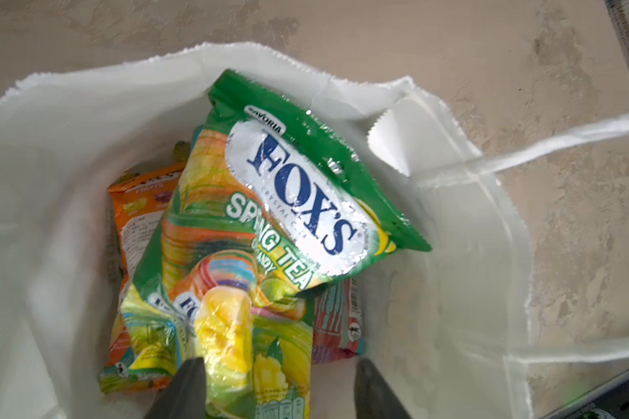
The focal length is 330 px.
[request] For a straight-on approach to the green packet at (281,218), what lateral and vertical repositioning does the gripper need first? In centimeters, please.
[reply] right: 0.4 / up: 0.5
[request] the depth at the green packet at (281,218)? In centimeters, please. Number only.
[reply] 15.8
